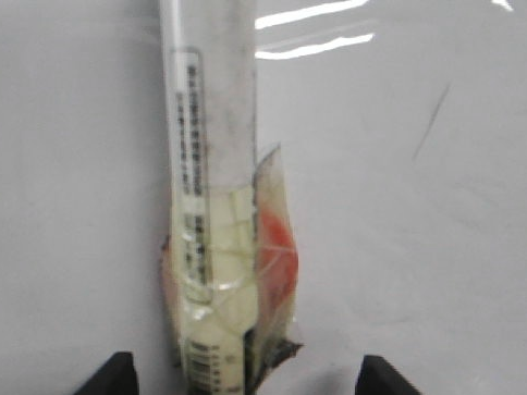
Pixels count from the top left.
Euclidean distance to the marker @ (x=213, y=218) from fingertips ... 45 millimetres.
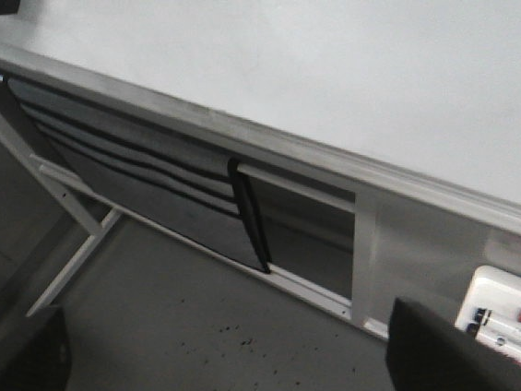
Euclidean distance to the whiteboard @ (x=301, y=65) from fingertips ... 241 millimetres.
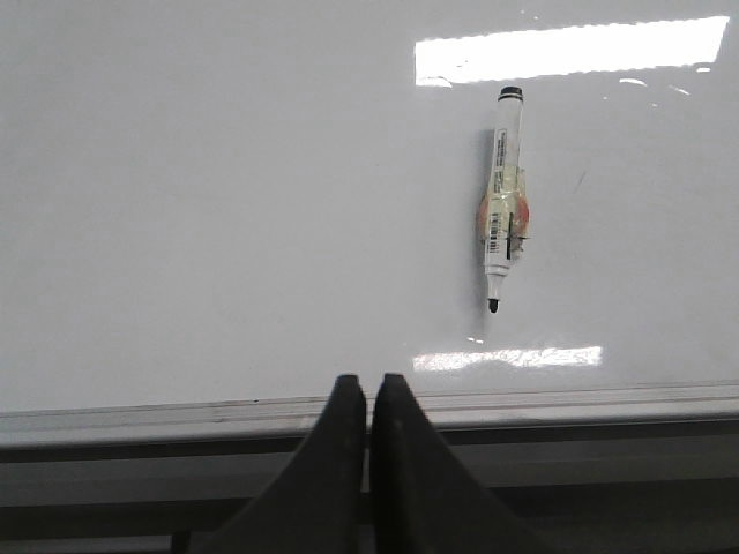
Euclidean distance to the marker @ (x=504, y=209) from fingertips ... 239 millimetres.
